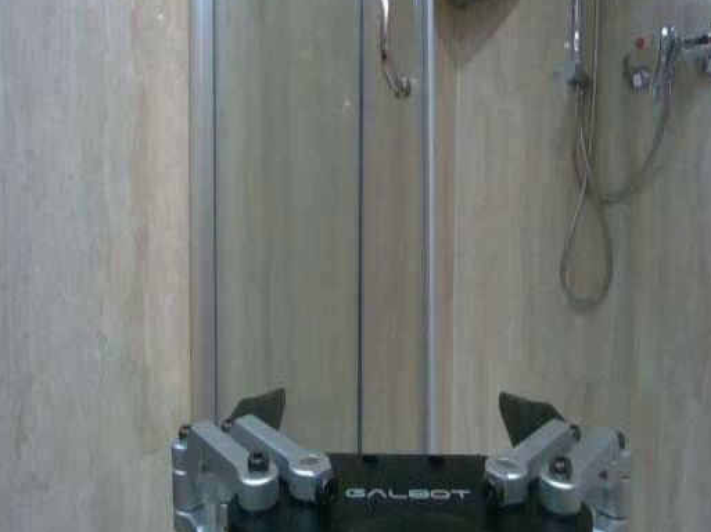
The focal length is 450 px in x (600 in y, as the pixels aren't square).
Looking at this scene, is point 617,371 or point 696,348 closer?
point 696,348

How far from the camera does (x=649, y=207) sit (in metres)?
1.064

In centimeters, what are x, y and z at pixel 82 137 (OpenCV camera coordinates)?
(-41.3, -14.6, 69.5)

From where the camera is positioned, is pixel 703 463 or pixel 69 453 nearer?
pixel 69 453

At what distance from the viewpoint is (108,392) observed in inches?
28.95

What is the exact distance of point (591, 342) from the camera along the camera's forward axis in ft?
3.793

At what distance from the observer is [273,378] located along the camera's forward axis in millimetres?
707

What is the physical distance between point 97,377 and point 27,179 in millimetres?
242

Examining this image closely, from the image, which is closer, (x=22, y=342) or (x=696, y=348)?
(x=22, y=342)

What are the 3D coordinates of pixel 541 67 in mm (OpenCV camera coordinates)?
(524, -420, 1240)

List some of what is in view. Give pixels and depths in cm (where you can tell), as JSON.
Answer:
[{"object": "hose", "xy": [586, 193], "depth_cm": 116.0}, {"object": "shower glass", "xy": [288, 193]}]

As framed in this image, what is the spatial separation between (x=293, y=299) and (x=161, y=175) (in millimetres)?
304

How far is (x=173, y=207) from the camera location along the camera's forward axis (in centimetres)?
79.5

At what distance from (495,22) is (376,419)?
111.2 cm

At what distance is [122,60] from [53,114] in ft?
0.401

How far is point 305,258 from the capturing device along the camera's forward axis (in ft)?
2.128

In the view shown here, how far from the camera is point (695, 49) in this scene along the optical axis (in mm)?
958

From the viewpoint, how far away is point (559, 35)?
3.957ft
